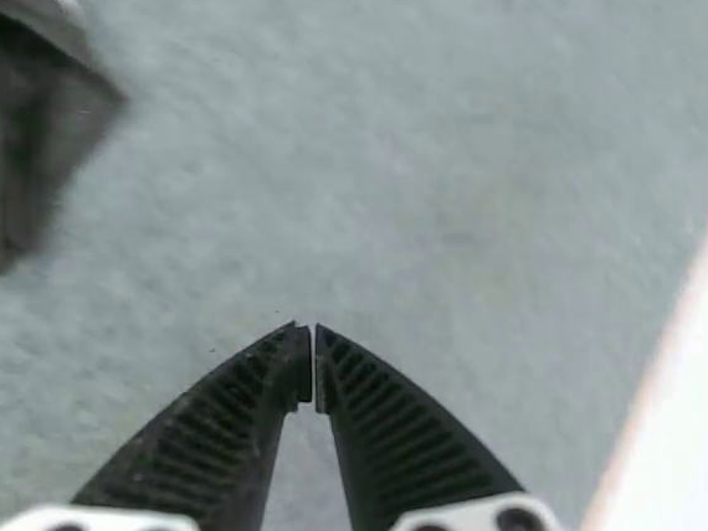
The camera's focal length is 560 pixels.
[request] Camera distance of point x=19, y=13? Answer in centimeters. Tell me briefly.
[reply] I'd say 20.5 cm.
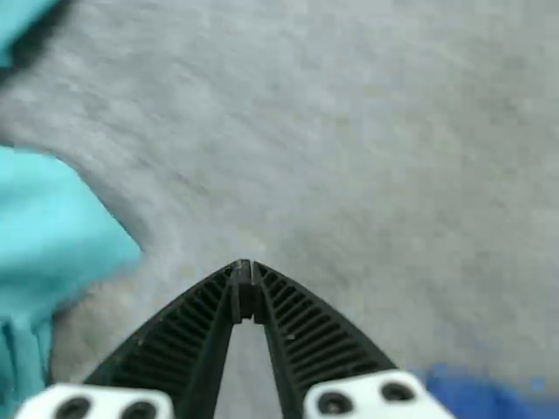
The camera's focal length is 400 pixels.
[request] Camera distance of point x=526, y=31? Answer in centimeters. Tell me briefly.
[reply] I'd say 14.3 cm.
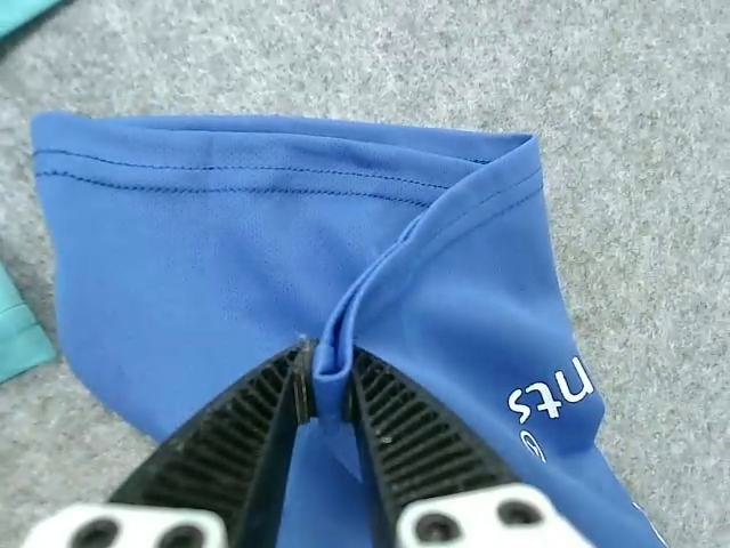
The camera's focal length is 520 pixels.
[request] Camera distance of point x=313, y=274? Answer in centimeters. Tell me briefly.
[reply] I'd say 16.6 cm.
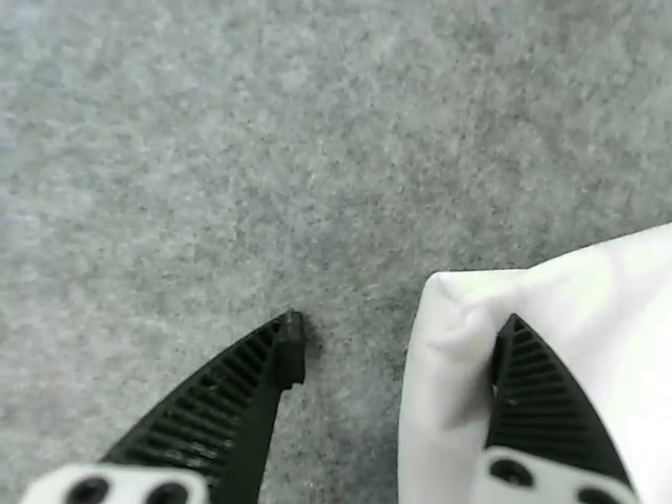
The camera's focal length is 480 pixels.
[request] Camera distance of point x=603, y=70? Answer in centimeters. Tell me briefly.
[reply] I'd say 11.7 cm.
